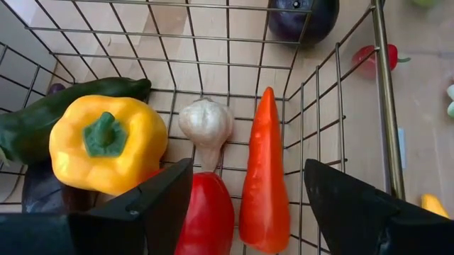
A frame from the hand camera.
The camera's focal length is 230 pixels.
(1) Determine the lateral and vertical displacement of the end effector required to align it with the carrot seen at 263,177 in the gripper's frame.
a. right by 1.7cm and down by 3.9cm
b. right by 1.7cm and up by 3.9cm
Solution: a
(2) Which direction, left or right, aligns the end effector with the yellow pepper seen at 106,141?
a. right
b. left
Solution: b
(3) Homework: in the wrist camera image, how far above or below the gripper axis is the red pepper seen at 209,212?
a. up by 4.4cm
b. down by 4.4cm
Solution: b
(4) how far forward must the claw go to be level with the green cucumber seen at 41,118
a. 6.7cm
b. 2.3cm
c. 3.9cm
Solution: a
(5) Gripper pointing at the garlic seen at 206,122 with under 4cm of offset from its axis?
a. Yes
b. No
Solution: a
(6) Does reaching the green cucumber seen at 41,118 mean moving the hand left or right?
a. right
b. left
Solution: b
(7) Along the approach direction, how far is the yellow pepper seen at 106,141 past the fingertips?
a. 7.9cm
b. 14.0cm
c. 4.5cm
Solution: c
